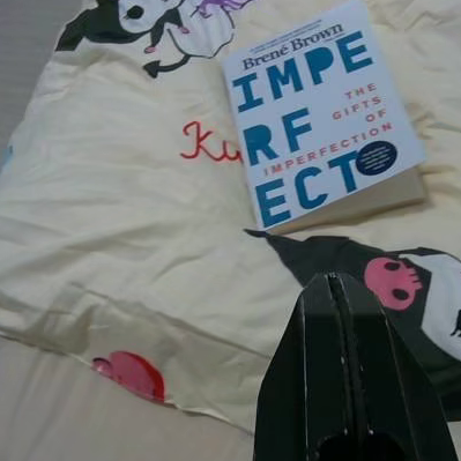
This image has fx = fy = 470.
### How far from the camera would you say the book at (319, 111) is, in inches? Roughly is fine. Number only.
16

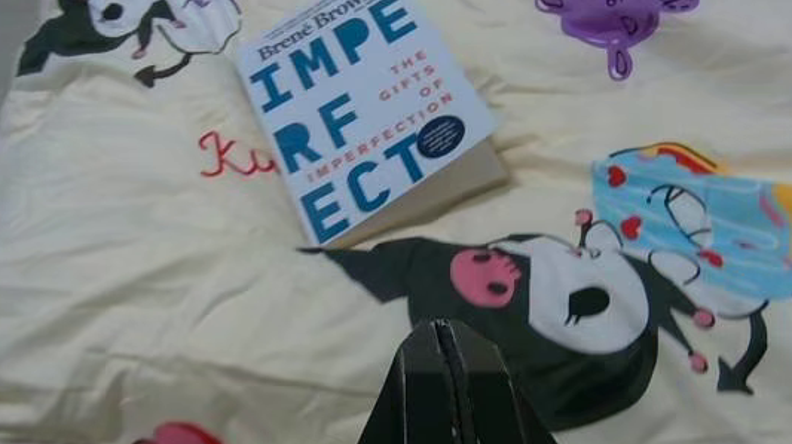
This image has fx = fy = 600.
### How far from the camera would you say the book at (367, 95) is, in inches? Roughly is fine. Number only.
17

